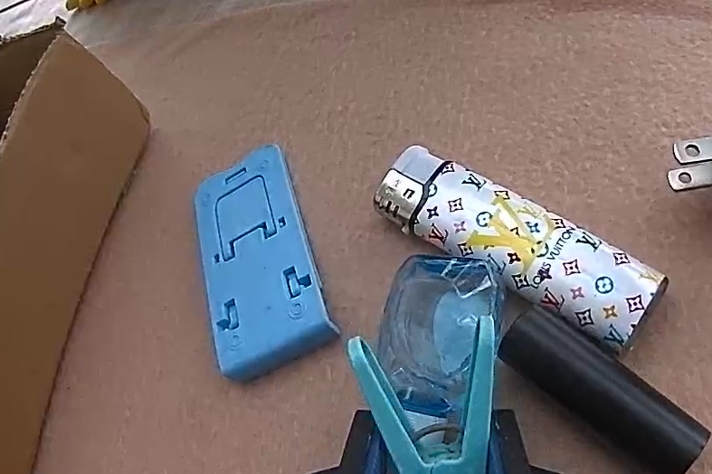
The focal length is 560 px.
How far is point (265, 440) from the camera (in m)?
0.147
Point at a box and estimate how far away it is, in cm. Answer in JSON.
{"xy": [14, 166], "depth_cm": 14.5}
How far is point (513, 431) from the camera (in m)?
0.109
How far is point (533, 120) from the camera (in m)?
0.162
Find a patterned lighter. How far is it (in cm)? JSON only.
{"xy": [547, 260], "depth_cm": 13.3}
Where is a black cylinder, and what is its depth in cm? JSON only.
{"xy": [543, 346], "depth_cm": 12.0}
